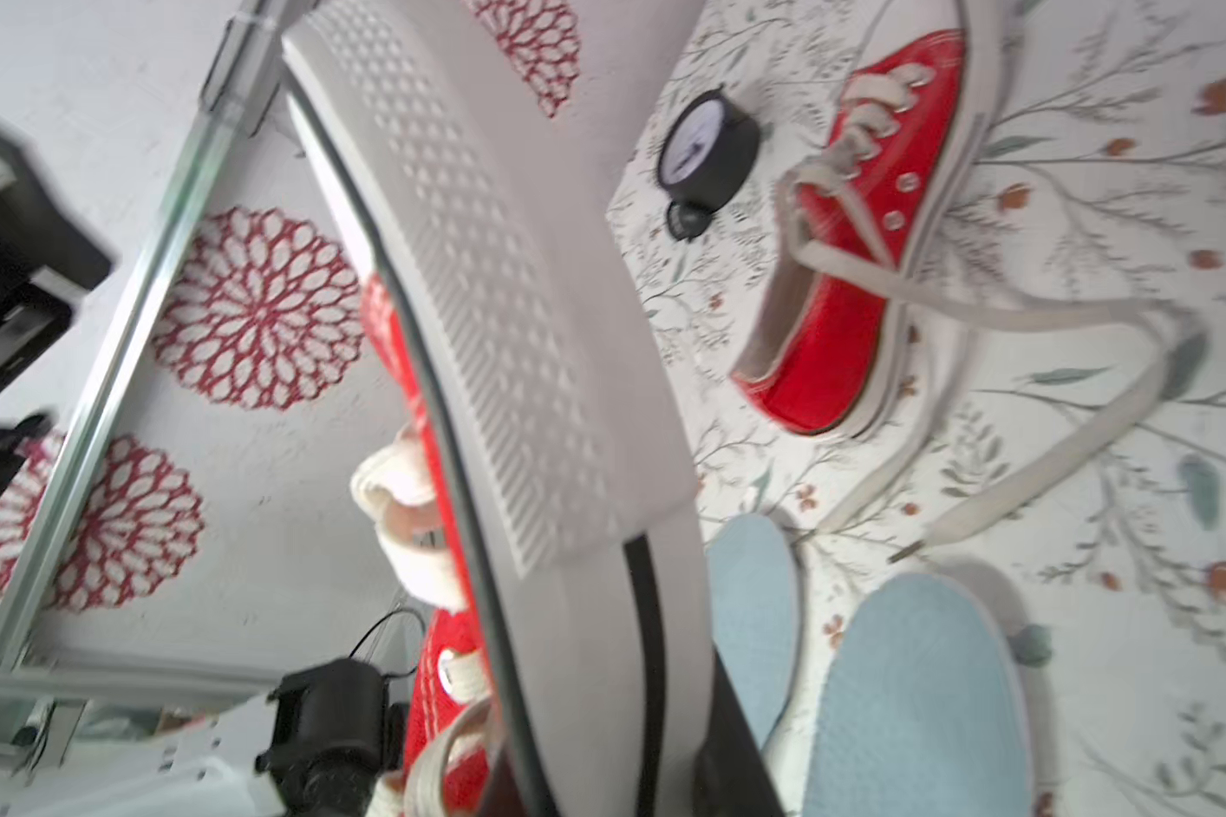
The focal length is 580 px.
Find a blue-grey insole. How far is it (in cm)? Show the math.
Pixel: (916, 800)
Edge pixels: (817, 724), (1022, 724)
Size in the image = 1022 - 817 = 205 px
Real size: about 8.3 cm
Distance from the camera = focal length * real size / size in the image = 580 * 8.3 / 205 = 23.5 cm
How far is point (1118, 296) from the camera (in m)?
0.23
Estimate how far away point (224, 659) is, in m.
0.72
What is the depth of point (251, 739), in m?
0.40
